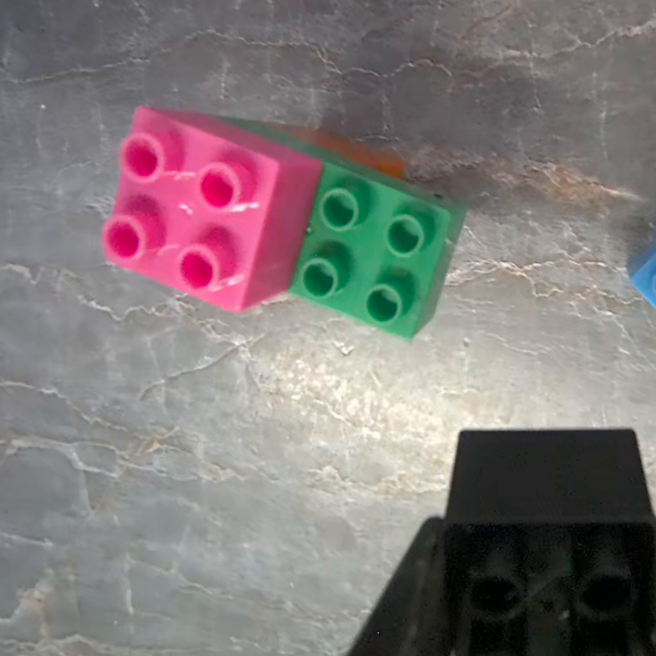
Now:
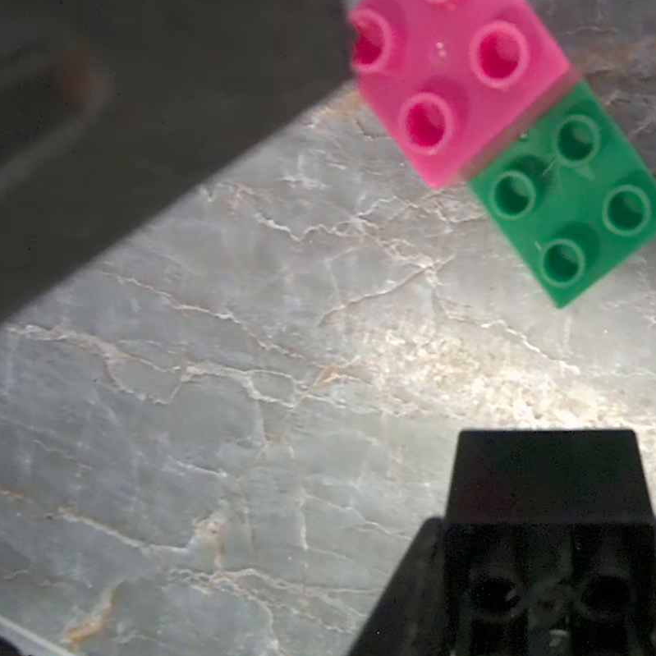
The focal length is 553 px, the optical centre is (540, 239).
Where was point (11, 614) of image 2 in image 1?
out of view
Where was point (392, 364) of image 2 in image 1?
[210, 434]
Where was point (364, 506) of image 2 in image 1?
[187, 568]
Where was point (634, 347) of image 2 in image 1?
[426, 413]
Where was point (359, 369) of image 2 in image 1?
[179, 439]
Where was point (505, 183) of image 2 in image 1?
moved
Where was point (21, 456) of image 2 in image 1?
out of view
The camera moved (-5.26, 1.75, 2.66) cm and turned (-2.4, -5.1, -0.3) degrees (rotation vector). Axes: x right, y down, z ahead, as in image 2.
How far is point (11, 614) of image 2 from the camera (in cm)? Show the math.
In image 1: out of view, so can't triangulate
Estimated depth ≈ 23.3 cm
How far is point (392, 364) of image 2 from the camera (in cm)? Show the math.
In image 1: (210, 434)
Lens distortion: small, but non-square pixels can throw off triangulation
Estimated depth ≈ 18.8 cm
